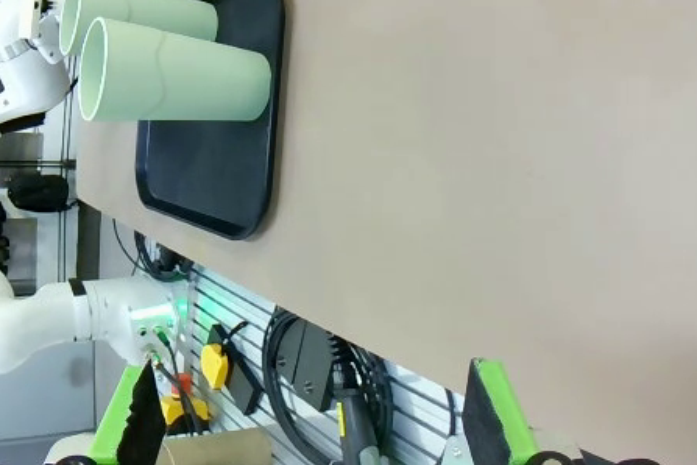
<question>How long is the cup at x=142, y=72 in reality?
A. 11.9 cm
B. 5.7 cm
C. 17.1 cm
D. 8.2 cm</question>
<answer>C</answer>
